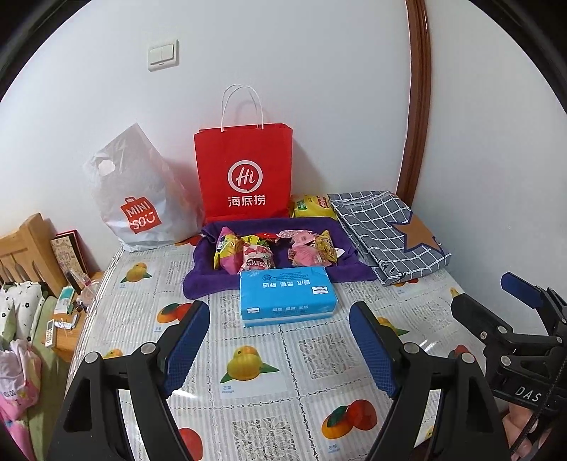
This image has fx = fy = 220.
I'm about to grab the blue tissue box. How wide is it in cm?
9.3 centimeters

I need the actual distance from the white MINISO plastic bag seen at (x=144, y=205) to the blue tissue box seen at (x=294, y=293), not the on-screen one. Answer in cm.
39.4 centimeters

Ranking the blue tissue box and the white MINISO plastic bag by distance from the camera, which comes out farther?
the white MINISO plastic bag

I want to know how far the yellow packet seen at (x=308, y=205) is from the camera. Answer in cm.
61.4 centimeters

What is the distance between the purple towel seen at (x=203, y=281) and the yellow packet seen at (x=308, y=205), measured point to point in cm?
36.4 centimeters

